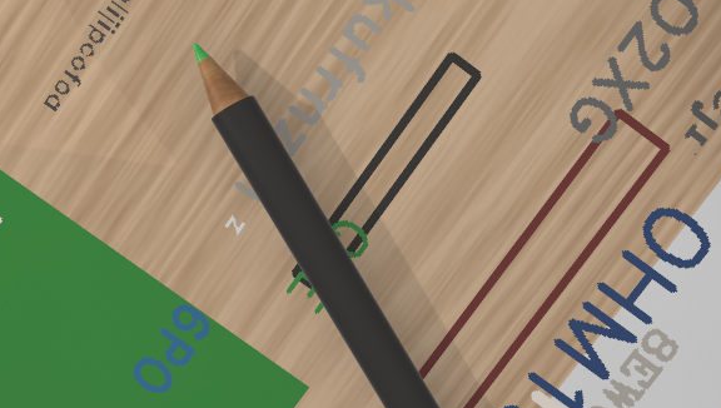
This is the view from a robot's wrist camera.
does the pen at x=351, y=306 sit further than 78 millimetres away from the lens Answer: yes
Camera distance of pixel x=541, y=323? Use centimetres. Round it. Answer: Depth: 16 centimetres.
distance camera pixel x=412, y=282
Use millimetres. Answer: 160 millimetres.
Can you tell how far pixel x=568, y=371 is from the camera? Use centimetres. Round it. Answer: Somewhere near 16 centimetres.
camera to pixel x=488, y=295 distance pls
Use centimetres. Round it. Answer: It's about 16 centimetres away.
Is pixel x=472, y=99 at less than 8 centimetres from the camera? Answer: no
